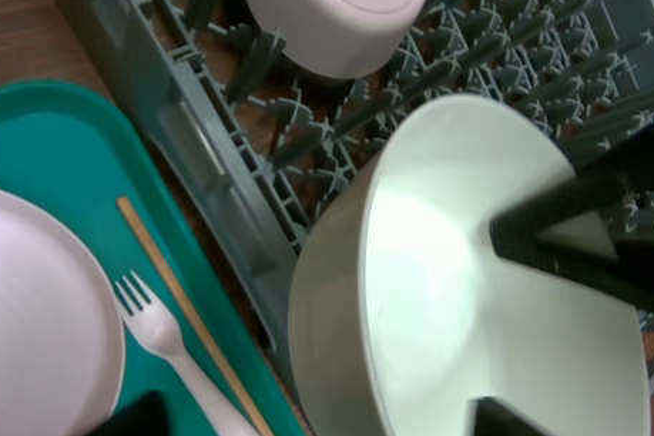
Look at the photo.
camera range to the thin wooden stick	0.278 meters
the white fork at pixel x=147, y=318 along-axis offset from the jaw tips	0.160 meters
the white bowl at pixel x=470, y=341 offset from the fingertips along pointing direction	0.074 meters
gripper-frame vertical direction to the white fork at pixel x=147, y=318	down
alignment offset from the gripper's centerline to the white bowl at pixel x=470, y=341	right: 0.058 meters and down: 0.037 meters
